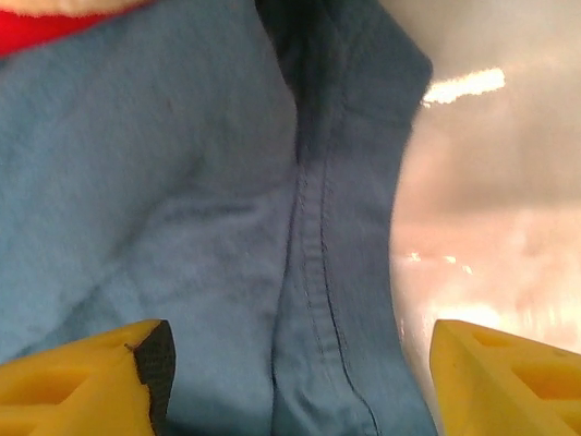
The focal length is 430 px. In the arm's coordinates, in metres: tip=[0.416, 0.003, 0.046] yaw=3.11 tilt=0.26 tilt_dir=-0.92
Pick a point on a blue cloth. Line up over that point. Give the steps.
Blue cloth: at (113, 196)
Spot straight below the gripper: (319, 271)
Error right in the picture ≈ -0.044 m
Error up in the picture ≈ 0.030 m
Picture right, in the arm's axes = (cos(yaw), sin(yaw)) = (cos(3.11), sin(3.11)) = (-1.000, 0.032)
Picture up, in the arm's axes = (-sin(yaw), cos(yaw)) = (-0.032, -1.000)
Move = error right × picture right + error up × picture up = -0.044 × (-1.000, 0.032) + 0.030 × (-0.032, -1.000) = (0.043, -0.031) m
Goal = tip + move = (0.416, 0.003) + (0.043, -0.031) = (0.459, -0.028) m
Length of the move = √(0.043² + (-0.031)²) = 0.053 m
Lined up before the move (within 0.02 m)? 0.053 ≥ 0.02, so no
